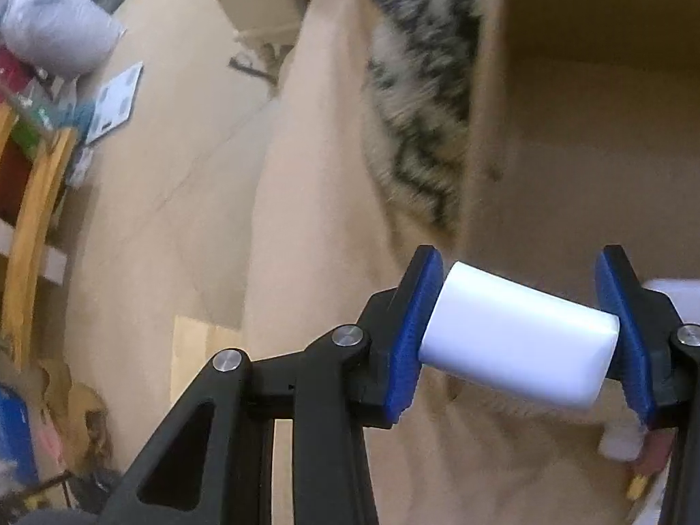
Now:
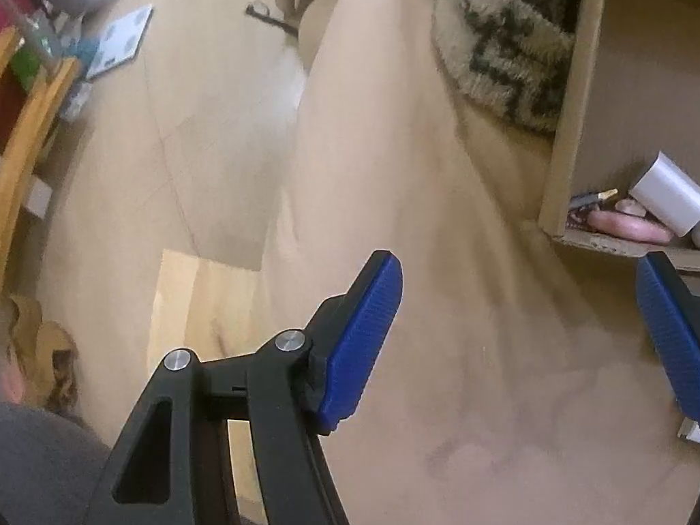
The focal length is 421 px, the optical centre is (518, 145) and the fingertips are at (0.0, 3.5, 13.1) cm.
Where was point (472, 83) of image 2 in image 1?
[397, 192]
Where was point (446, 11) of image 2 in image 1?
[370, 110]
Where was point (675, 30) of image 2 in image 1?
[616, 102]
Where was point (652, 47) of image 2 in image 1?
[590, 128]
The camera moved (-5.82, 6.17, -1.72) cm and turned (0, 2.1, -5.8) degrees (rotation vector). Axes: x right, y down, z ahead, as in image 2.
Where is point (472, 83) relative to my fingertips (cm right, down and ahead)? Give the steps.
Match in image 1: (397, 192)
Lens distortion: small
Corrected for the turn = (397, 192) rotated by (0, -2.1, 5.8) degrees = (376, 179)
Shift in x = 376 - 472 = -96 px
Pixels from centre = 376 - 518 = -142 px
Depth = (focal length * move right - pixels from centre * move ahead) / shift = (421 * (-5.82) - (-142) * (-1.72)) / (-96) = (-2450.22 - 244.24) / (-96) = -2694.46 / (-96) = 28.1 cm
Right of the camera = (x - centre x) * depth / focal length = (472 - 518) * 28.1 / 421 = -3.1 cm
Down from the camera = (y - centre y) * depth / focal length = (83 - 145) * 28.1 / 421 = -4.1 cm
From the fingertips = (right, down, depth) - fingertips = (-3.1, -4.1, 28.1) - (0.0, 3.5, 13.1) = (-3.1, -7.6, 15.0) cm
Would the fingertips close on that exact spot? no
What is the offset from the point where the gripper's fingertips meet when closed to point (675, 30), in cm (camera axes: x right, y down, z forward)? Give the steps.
Match in image 1: (616, 102)
Lens distortion: too large to triangulate
Depth ≈ 28.0 cm
Right of the camera ≈ 11.2 cm
Down from the camera ≈ -8.3 cm
From the fingertips = (right, down, depth) - fingertips = (11.2, -8.3, 28.0) - (0.0, 3.5, 13.1) = (11.2, -11.8, 14.9) cm
Would the fingertips close on that exact spot? no
